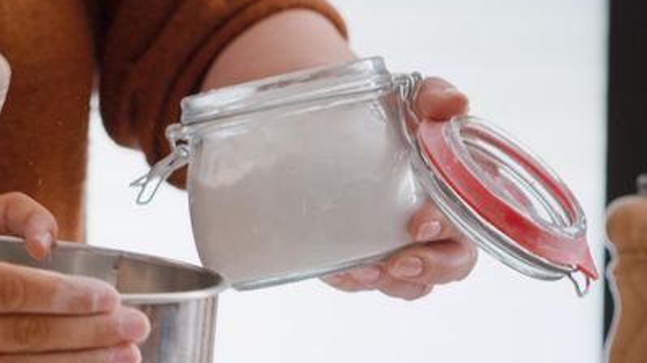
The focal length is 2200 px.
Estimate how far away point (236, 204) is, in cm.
101.6
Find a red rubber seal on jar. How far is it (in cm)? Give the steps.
Pixel: (499, 205)
Edges: (420, 127), (597, 271)
Apparent span = sqrt((597 - 420)**2 + (271 - 127)**2) = 228 px
True span ~ 10.0 cm
Depth = focal length * true span / apparent span = 2200 * 10.0 / 228 = 96.5 cm
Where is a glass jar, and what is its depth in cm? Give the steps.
Pixel: (358, 181)
Edges: (160, 161), (579, 207)
Apparent span = sqrt((579 - 160)**2 + (207 - 161)**2) = 422 px
True span ~ 19.3 cm
Depth = focal length * true span / apparent span = 2200 * 19.3 / 422 = 100.6 cm
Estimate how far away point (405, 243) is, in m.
1.031
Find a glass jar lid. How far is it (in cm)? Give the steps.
Pixel: (504, 199)
Edges: (420, 124), (595, 279)
Apparent span = sqrt((595 - 420)**2 + (279 - 124)**2) = 234 px
True span ~ 10.4 cm
Depth = focal length * true span / apparent span = 2200 * 10.4 / 234 = 97.8 cm
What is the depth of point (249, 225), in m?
1.016
